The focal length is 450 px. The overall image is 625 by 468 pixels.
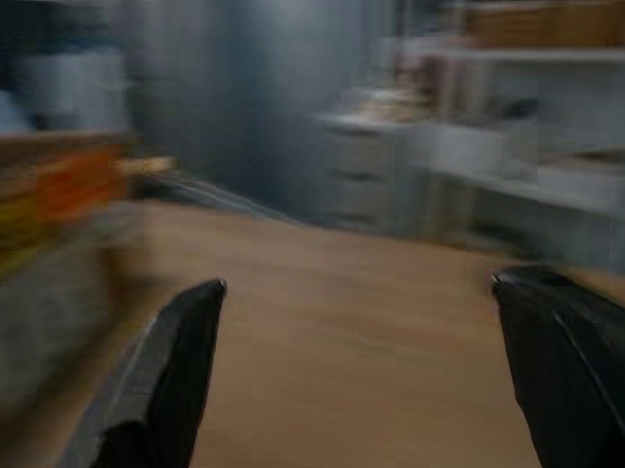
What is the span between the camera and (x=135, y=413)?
0.064 metres

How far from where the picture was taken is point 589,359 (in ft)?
0.234

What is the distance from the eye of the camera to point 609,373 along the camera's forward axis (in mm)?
69

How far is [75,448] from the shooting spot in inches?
2.41

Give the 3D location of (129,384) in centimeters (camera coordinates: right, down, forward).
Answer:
(-2.7, 2.2, 6.8)

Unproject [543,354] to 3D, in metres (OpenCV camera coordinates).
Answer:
(0.043, 0.022, 0.083)

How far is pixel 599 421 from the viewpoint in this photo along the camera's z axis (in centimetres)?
6.6

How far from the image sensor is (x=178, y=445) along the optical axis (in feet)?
0.249

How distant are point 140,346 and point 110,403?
0.039 feet

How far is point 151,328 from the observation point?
0.262 feet

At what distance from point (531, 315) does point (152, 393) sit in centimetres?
7.0

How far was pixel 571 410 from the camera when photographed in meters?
0.073

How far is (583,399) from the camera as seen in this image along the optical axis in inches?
2.79

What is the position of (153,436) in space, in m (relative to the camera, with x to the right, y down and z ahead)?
(-0.023, 0.030, 0.067)

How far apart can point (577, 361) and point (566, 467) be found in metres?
0.018
